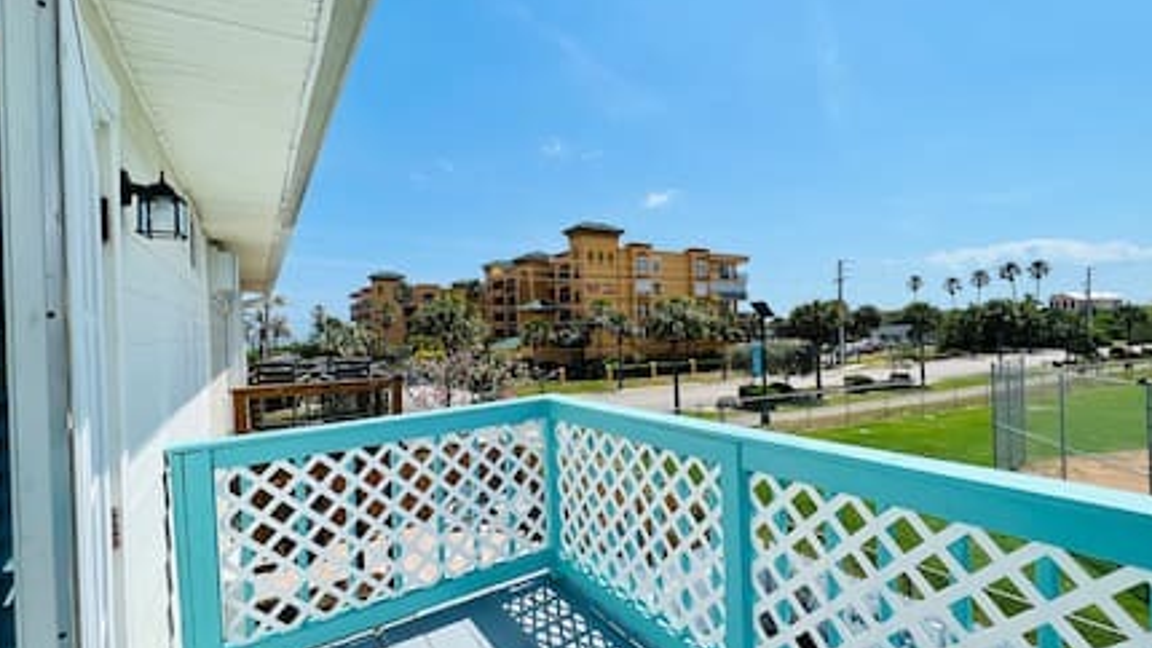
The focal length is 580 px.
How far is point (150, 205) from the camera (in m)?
2.520
